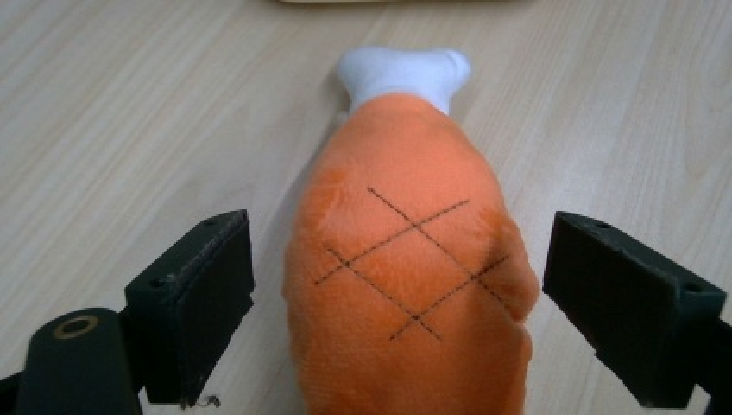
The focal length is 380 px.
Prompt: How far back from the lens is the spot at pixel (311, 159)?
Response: 0.160m

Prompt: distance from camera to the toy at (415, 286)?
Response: 0.102m

